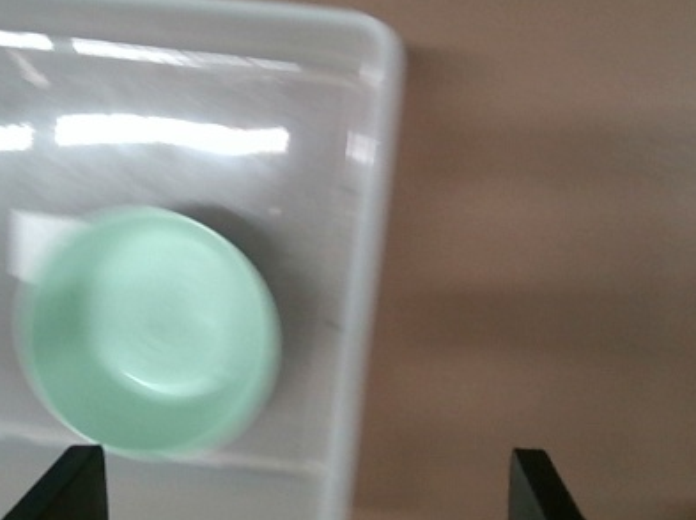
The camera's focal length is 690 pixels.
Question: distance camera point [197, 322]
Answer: Roughly 36.4cm from the viewpoint.

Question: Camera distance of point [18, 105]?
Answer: It's 34.8cm away.

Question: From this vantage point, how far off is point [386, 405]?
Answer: I'd say 36.8cm.

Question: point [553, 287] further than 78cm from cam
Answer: no

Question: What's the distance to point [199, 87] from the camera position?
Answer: The depth is 34.4cm.

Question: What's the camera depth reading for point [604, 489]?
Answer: 37.1cm.

